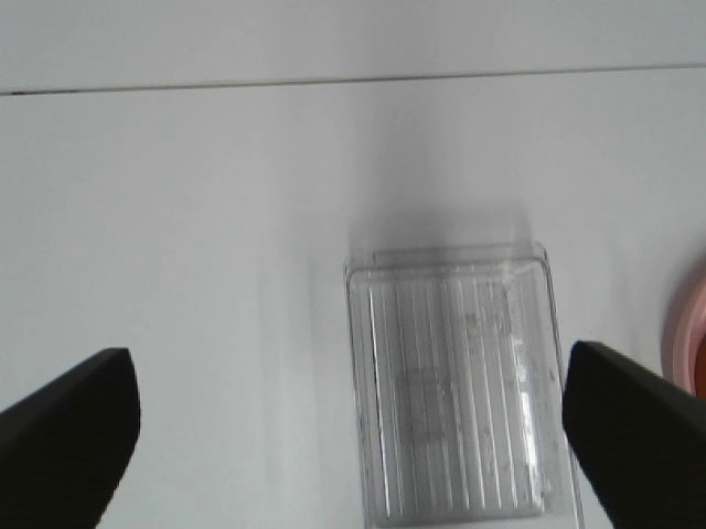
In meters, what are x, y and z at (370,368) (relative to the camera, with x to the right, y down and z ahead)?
(0.014, 0.091, 0.387)

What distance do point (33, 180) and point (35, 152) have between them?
21 mm

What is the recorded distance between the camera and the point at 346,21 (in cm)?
42.9

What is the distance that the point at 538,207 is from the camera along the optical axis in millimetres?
407

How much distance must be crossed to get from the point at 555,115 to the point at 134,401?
385mm

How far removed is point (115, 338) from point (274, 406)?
4.82 inches

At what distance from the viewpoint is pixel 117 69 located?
1.378ft

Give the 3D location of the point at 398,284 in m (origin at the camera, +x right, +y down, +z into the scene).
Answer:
(0.035, 0.033, 0.397)

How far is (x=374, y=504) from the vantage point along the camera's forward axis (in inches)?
14.72

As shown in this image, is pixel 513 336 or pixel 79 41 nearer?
pixel 513 336

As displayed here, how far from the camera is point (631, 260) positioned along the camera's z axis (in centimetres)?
40.1

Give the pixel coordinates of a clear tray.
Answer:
(447, 386)

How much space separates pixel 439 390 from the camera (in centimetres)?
38.6

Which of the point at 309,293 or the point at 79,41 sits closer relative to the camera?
the point at 309,293

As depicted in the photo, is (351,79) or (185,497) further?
(351,79)

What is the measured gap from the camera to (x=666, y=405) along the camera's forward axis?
9.0 centimetres

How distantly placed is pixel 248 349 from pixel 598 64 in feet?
1.12

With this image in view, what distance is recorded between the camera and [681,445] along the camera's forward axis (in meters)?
0.08
